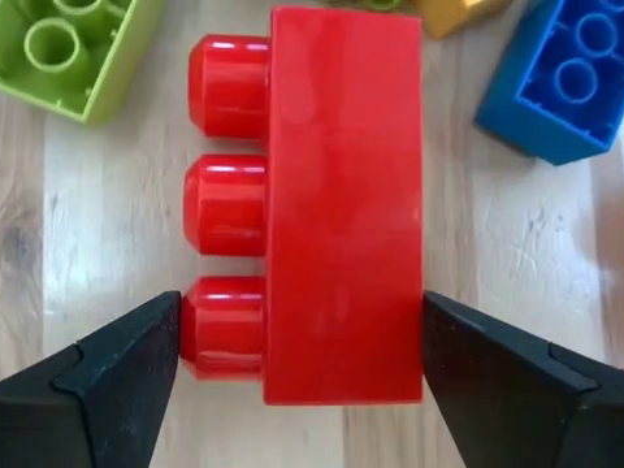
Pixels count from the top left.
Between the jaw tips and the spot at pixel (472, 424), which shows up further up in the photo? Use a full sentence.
In the photo, the jaw tips appear further up.
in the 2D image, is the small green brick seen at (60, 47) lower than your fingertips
No.
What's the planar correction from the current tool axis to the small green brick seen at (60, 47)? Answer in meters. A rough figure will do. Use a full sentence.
Aligning the claw with the small green brick seen at (60, 47) in the gripper's frame takes 0.06 m left and 0.06 m up.
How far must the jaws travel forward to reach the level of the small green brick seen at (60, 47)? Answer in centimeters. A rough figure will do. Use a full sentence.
Along where the gripper points, the separation between its tips and the small green brick seen at (60, 47) is 2 cm.
